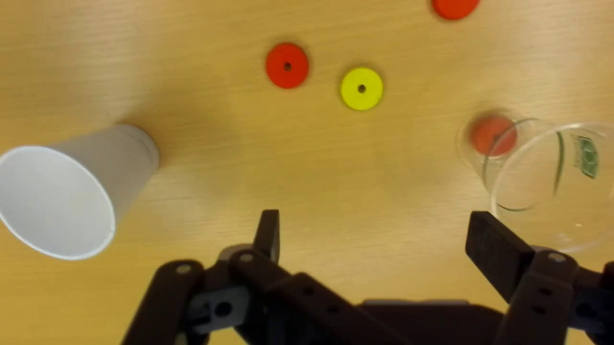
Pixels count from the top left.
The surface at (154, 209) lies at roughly 37.3 cm from the camera.
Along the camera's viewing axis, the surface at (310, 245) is 38.3 cm out.
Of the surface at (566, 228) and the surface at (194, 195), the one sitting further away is the surface at (194, 195).
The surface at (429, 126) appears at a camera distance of 32.3 cm.
